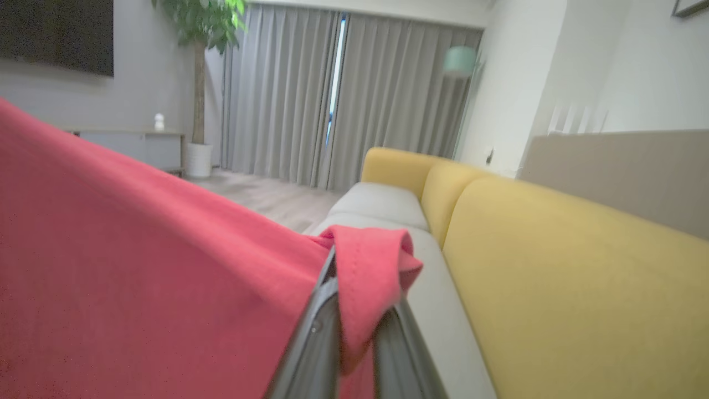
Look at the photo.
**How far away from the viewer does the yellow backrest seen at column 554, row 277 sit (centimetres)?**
Looks like 46 centimetres.

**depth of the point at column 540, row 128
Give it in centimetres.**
Close to 131 centimetres.

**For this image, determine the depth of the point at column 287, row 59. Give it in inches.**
It's about 125 inches away.

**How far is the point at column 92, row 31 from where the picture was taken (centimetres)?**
About 179 centimetres.

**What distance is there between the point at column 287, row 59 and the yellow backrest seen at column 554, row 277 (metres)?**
Around 3.57 metres.

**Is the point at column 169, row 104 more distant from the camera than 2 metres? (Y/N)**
Y.

